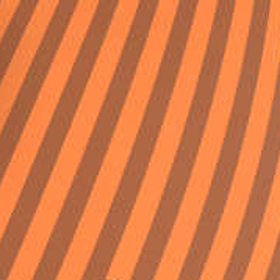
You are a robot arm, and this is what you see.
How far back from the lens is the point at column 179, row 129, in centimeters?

It's 20.3 cm away.

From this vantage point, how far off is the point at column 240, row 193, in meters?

That's 0.198 m.

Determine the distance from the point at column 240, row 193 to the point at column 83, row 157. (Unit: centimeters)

I get 7.6 cm.

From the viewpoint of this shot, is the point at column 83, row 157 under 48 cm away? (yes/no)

Yes

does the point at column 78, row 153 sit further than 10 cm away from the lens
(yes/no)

Yes

